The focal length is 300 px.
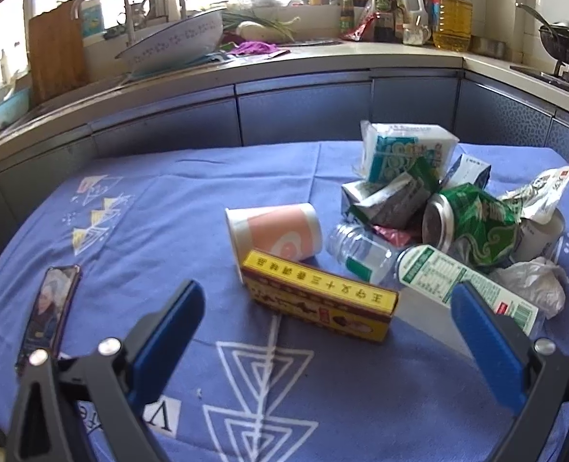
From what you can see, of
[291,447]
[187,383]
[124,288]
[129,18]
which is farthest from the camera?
[129,18]

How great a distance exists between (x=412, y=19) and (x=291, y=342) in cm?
122.0

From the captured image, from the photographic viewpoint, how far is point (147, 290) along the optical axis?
0.997 ft

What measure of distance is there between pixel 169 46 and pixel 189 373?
2.365 ft

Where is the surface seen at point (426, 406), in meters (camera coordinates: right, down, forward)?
(0.104, 0.141, 0.184)

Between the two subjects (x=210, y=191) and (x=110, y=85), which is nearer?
(x=210, y=191)

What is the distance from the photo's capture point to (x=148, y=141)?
665 mm

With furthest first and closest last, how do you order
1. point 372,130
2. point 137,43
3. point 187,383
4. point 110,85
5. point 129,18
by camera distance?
1. point 110,85
2. point 129,18
3. point 137,43
4. point 372,130
5. point 187,383

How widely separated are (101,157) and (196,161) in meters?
0.343

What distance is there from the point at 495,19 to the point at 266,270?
1.481 meters

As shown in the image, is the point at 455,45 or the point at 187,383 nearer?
the point at 187,383

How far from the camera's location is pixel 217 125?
697 mm

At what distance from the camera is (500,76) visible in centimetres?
63.0

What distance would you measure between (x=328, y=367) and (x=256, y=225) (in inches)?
5.44

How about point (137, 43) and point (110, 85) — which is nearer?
point (137, 43)

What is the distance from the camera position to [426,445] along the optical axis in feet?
0.525

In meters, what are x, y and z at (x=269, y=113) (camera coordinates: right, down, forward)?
(-0.044, -0.297, 0.718)

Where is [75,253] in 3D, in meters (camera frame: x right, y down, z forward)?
(-0.309, 0.039, 0.358)

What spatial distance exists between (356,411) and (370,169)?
229 mm

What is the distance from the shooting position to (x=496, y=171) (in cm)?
37.7

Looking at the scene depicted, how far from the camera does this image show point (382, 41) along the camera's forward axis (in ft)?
3.239

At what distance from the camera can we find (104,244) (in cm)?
36.3

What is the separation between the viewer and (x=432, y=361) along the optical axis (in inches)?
8.29
